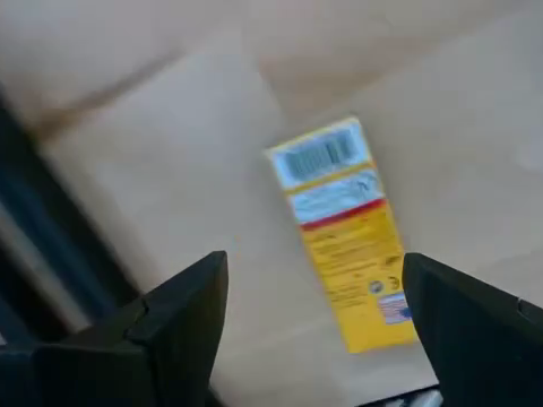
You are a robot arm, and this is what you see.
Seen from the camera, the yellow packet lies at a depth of 5.5 inches.
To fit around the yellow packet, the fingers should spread 1.4 inches.
